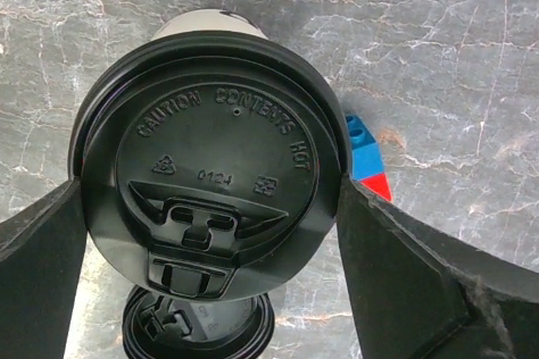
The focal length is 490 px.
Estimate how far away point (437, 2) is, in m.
0.245
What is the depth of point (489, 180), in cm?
29.5
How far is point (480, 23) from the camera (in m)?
0.251
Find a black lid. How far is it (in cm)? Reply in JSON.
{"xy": [208, 150], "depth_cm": 14.1}
